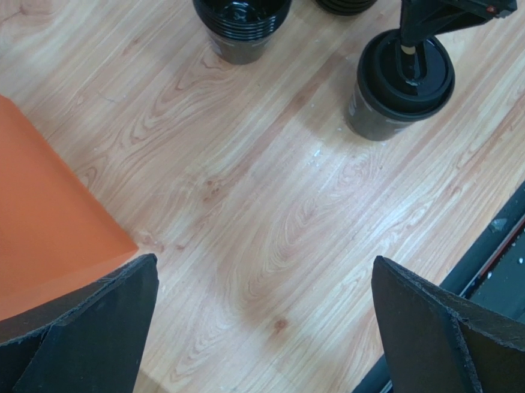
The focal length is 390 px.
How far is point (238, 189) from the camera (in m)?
0.435
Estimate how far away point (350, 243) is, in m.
0.448
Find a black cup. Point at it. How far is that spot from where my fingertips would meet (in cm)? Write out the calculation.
Where the fingertips would meet: at (264, 269), depth ≈ 14.9 cm
Black cup: at (405, 75), depth ≈ 33.7 cm
Ahead = object depth − fingertip depth = 33.7 − 14.9 = 18.8 cm
Right of the fingertips ≈ 12.3 cm
Down from the fingertips ≈ -14.4 cm
Distance = √(ahead² + right² + down²) = √(18.8² + 12.3² + (-14.4)²) = 26.7 cm
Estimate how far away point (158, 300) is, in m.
0.427
